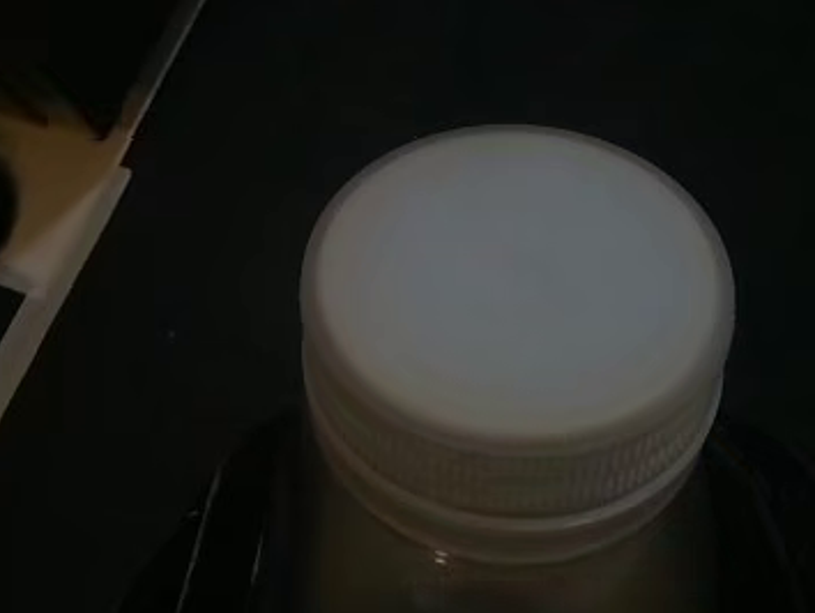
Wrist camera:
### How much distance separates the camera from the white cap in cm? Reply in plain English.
The camera is 7.2 centimeters from the white cap.

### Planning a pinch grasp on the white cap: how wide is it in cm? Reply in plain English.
It measures about 3.3 centimeters.

